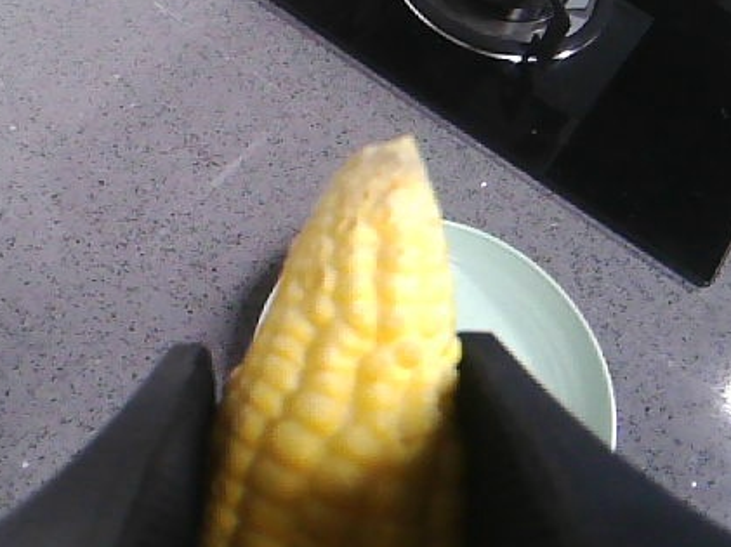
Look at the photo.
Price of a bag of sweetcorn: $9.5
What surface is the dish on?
A speckled grey countertop.

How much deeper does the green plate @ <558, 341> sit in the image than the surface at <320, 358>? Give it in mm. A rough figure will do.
403

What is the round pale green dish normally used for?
It is normally used for holding or serving food.

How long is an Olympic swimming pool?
An Olympic swimming pool is 50 metres long.

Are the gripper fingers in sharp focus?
No, they are blurry.

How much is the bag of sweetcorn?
$9.5

